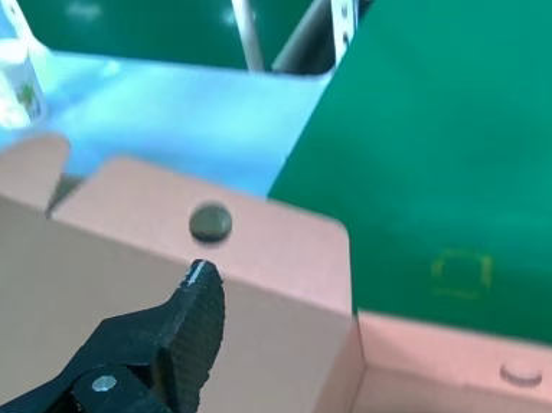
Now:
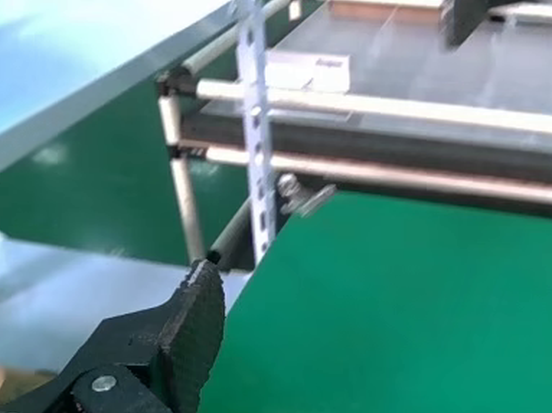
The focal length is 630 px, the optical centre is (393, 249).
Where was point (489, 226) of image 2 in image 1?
out of view
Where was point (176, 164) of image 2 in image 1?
out of view
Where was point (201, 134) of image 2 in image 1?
out of view
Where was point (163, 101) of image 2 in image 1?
out of view
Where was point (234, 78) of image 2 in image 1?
out of view
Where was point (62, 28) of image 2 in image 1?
out of view
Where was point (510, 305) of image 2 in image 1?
out of view
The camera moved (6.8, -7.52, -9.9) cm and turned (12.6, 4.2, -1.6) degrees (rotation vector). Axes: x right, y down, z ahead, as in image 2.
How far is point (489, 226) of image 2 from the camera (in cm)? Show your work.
Same point in image 1: out of view, so can't triangulate
Depth ≈ 77.8 cm
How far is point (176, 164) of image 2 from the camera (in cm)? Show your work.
Same point in image 1: out of view, so can't triangulate
Depth ≈ 108.0 cm
